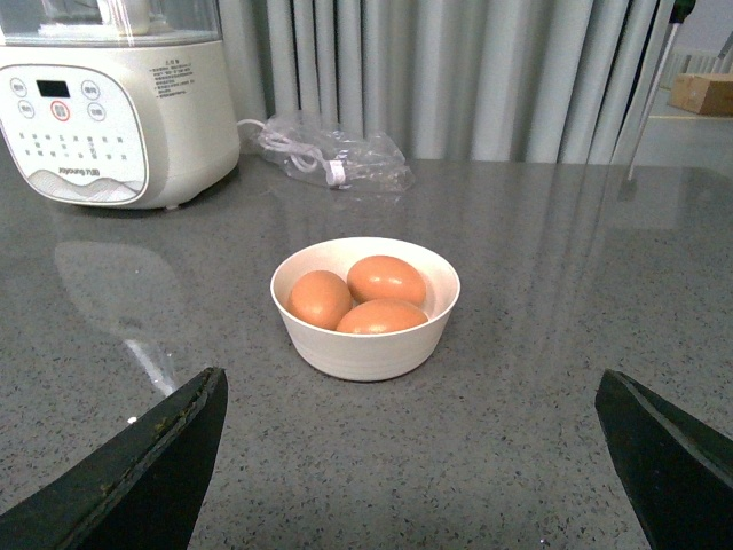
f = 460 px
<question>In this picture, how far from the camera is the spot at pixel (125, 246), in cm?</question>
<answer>43.8cm.</answer>
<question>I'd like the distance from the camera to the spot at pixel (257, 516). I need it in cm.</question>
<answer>20.5cm.</answer>
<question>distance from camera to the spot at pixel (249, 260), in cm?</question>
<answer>41.6cm.</answer>
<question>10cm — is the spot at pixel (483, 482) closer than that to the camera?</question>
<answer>Nope.</answer>
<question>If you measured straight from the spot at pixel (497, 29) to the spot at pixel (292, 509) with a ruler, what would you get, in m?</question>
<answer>0.634m.</answer>
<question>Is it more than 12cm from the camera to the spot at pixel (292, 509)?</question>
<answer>Yep.</answer>
